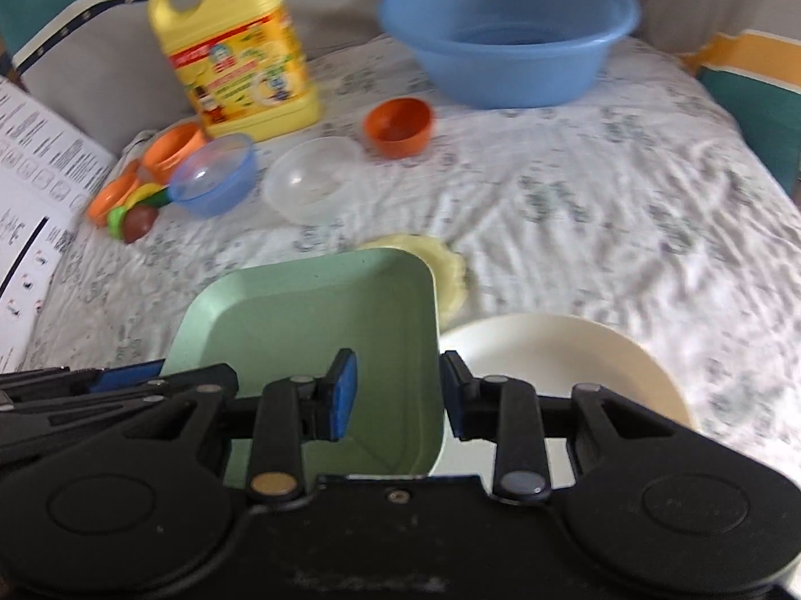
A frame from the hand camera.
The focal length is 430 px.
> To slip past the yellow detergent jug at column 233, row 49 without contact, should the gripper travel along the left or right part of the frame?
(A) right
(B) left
(A)
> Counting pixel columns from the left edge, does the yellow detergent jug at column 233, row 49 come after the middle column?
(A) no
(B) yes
(A)
